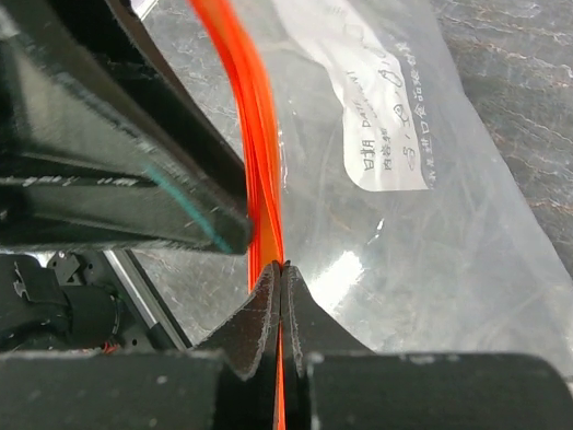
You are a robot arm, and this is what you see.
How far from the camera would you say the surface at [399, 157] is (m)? Around 0.34 m.
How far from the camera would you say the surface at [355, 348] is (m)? Around 0.08 m.
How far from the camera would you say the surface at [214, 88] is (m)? Around 0.43 m.
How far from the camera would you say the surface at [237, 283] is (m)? Around 0.39 m.
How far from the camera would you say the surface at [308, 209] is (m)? Around 0.37 m.
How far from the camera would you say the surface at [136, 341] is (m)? Around 0.42 m.
